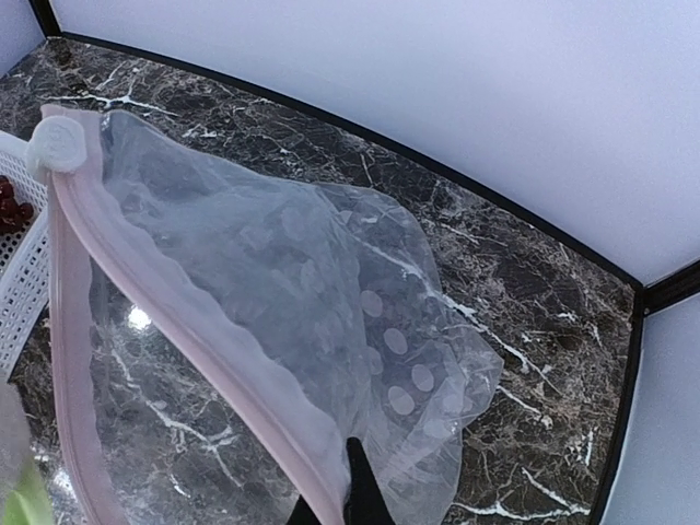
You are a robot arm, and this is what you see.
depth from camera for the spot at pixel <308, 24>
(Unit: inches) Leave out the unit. 14.4
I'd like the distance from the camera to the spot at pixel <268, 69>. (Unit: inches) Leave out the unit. 17.5
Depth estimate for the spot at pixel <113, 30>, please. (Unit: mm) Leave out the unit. 478
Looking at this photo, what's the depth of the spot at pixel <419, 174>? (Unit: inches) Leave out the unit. 16.7
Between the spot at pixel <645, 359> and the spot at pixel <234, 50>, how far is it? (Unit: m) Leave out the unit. 0.720
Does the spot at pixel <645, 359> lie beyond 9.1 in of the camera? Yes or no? yes
